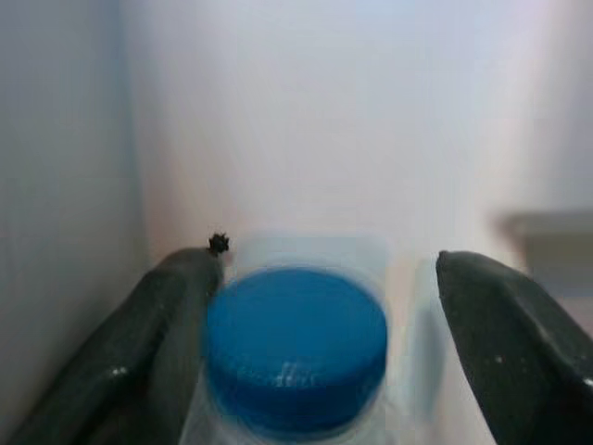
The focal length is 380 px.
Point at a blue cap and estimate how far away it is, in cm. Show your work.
Position in the image: (297, 336)
Opposite edges: (207, 352), (385, 352)
Size in pixels = 385 - 207 = 178 px
True size ≈ 3.1 cm
Distance from the camera = focal length · true size / size in pixels = 380 · 3.1 / 178 = 6.6 cm
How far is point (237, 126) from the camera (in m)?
0.105
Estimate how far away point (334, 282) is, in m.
0.078
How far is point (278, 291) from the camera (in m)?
0.074
